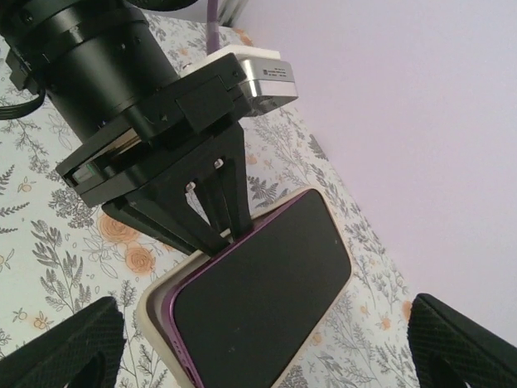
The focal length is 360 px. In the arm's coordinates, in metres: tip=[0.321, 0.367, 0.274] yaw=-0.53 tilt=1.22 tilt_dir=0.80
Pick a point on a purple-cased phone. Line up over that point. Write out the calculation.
Purple-cased phone: pixel (169, 300)
Going straight down, the gripper lands at: (169, 376)
Error right in the picture ≈ -0.011 m
Error up in the picture ≈ 0.023 m
Picture right, in the arm's axes = (cos(yaw), sin(yaw)) = (cos(-0.53), sin(-0.53)) = (0.863, -0.506)
Picture up, in the arm's axes = (-sin(yaw), cos(yaw)) = (0.506, 0.863)
Move = error right × picture right + error up × picture up = -0.011 × (0.863, -0.506) + 0.023 × (0.506, 0.863) = (0.002, 0.025) m
Goal = tip + move = (0.321, 0.367) + (0.002, 0.025) = (0.323, 0.392) m
Distance to move = √(0.002² + 0.025²) = 0.025 m
Already lined up (within 0.02 m)? 0.025 ≥ 0.02, so no
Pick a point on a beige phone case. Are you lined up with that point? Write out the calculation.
Beige phone case: pixel (157, 341)
Going straight down, the gripper lands at: (169, 376)
Error right in the picture ≈ -0.008 m
Error up in the picture ≈ 0.012 m
Picture right, in the arm's axes = (cos(yaw), sin(yaw)) = (cos(-0.53), sin(-0.53)) = (0.863, -0.506)
Picture up, in the arm's axes = (-sin(yaw), cos(yaw)) = (0.506, 0.863)
Move = error right × picture right + error up × picture up = -0.008 × (0.863, -0.506) + 0.012 × (0.506, 0.863) = (-0.001, 0.014) m
Goal = tip + move = (0.321, 0.367) + (-0.001, 0.014) = (0.320, 0.381) m
Distance to move = √((-0.001)² + 0.014²) = 0.014 m
Lined up (within 0.02 m)? 0.014 < 0.02, so yes
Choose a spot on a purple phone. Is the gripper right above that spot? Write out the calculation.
Purple phone: pixel (244, 309)
Going straight down, the gripper lands at: (169, 376)
Error right in the picture ≈ 0.029 m
Error up in the picture ≈ 0.032 m
Picture right, in the arm's axes = (cos(yaw), sin(yaw)) = (cos(-0.53), sin(-0.53)) = (0.863, -0.506)
Picture up, in the arm's axes = (-sin(yaw), cos(yaw)) = (0.506, 0.863)
Move = error right × picture right + error up × picture up = 0.029 × (0.863, -0.506) + 0.032 × (0.506, 0.863) = (0.041, 0.013) m
Goal = tip + move = (0.321, 0.367) + (0.041, 0.013) = (0.362, 0.380) m
Distance to move = √(0.041² + 0.013²) = 0.043 m
Lined up (within 0.02 m)? 0.043 ≥ 0.02, so no
